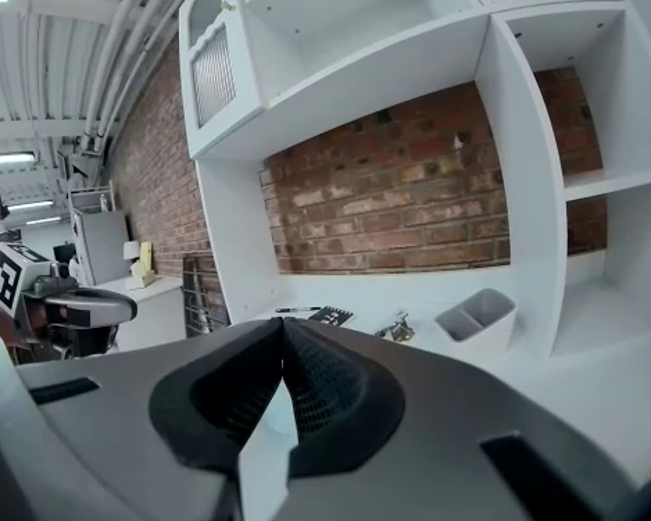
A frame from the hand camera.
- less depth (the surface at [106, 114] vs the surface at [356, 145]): the surface at [356, 145]
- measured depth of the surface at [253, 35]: 27.9cm
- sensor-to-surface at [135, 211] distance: 160.7cm
